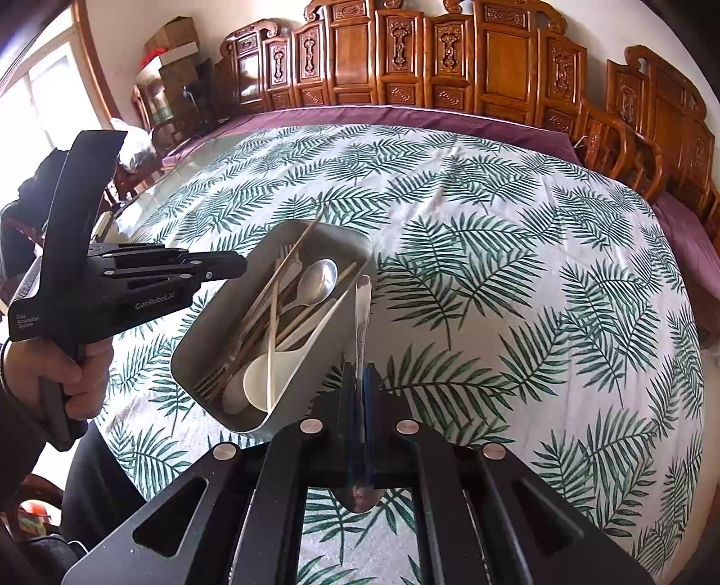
What's the camera's distance to the spot at pixel 154,408?
Answer:
24 cm
How much distance separates the camera from the spot at pixel 305,114?
Answer:
107 cm
camera to the spot at pixel 183,181 distance pls
Answer:
59 cm
